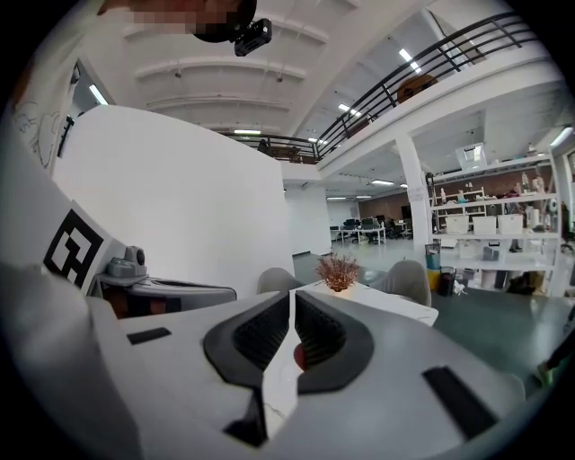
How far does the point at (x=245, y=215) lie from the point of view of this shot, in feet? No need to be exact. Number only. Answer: 4
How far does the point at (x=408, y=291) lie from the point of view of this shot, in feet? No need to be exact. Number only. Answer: 2
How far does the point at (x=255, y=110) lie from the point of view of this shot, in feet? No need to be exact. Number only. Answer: 13
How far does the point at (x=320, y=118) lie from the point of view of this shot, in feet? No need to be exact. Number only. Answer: 12
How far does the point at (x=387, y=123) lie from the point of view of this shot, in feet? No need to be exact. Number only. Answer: 5
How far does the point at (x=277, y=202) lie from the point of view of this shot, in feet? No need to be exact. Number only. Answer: 5
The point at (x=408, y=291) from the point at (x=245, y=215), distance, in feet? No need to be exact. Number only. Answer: 5
